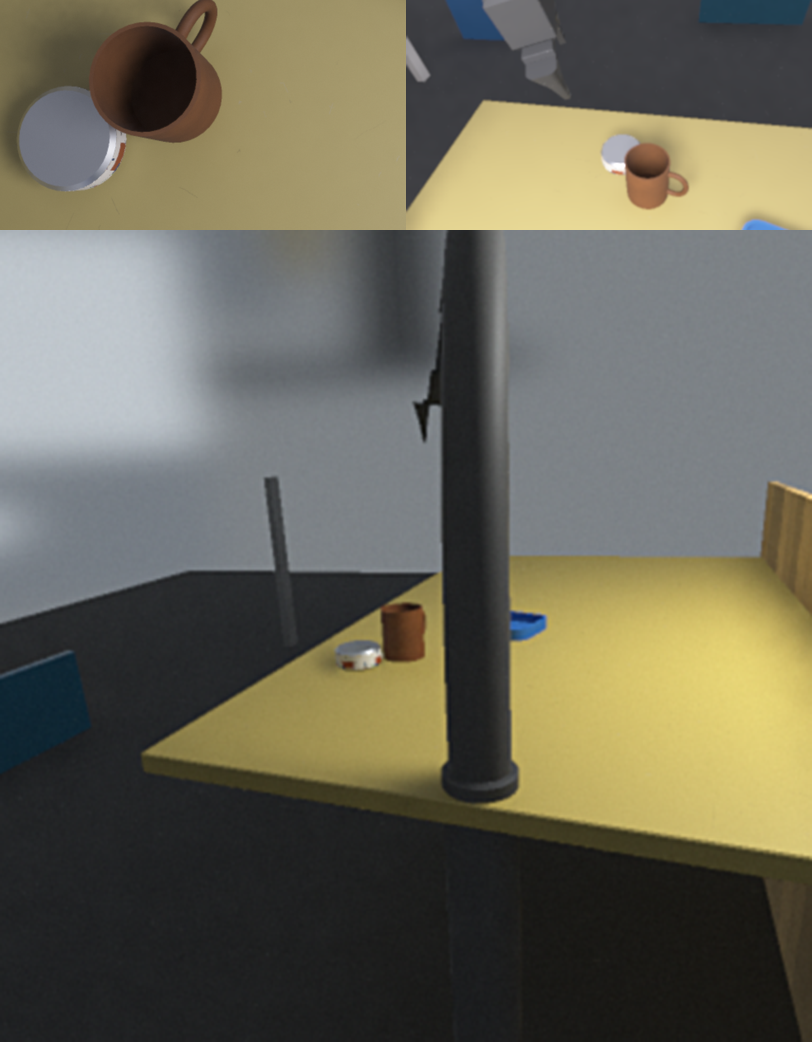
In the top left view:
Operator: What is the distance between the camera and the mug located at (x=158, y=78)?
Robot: 520 millimeters
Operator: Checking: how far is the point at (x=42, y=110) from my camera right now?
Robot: 503 millimeters
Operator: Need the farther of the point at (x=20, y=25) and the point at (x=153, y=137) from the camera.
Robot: the point at (x=20, y=25)
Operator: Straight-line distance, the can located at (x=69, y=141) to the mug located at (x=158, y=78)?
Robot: 90 millimeters
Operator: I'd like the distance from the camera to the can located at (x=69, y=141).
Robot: 496 millimeters
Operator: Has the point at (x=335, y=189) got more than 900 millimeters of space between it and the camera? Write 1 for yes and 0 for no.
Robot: 0
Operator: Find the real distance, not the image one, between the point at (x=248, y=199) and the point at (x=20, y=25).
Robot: 254 millimeters
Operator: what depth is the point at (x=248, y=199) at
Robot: 502 millimeters
